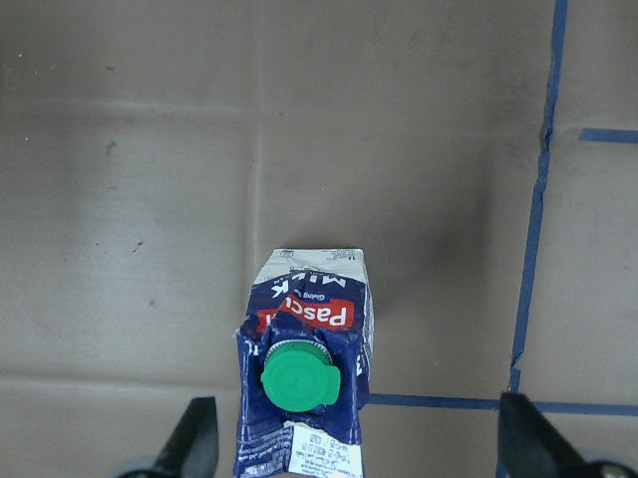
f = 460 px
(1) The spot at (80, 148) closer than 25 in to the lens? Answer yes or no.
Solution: Yes
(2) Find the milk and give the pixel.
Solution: (304, 388)
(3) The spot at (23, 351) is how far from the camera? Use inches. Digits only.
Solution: 16
